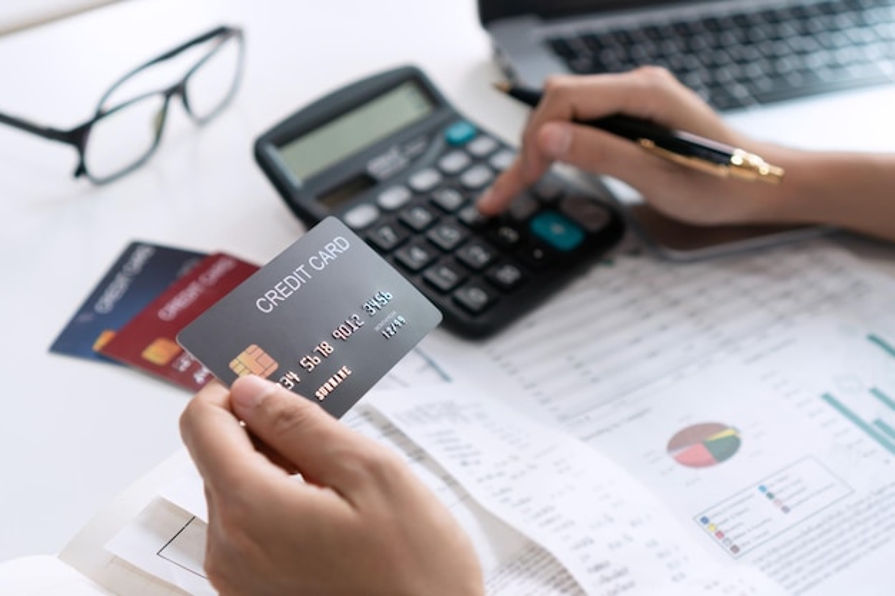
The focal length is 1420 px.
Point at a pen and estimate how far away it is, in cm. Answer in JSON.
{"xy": [672, 143], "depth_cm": 58.7}
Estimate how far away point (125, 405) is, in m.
0.54
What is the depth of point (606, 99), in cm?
59.8
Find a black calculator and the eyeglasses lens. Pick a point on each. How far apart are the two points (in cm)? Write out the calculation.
Black calculator: at (432, 197), depth ≈ 60.2 cm
Eyeglasses lens: at (123, 137), depth ≈ 66.2 cm
Gap across the image ≈ 14.8 cm
Depth gap = 66.2 - 60.2 = 6.0 cm
Total distance = sqrt(gap across the image^2 + depth gap^2) = sqrt(14.8^2 + 6.0^2) = 16.0 cm
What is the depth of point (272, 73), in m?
0.70
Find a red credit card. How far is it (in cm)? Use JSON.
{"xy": [172, 318], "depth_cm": 56.7}
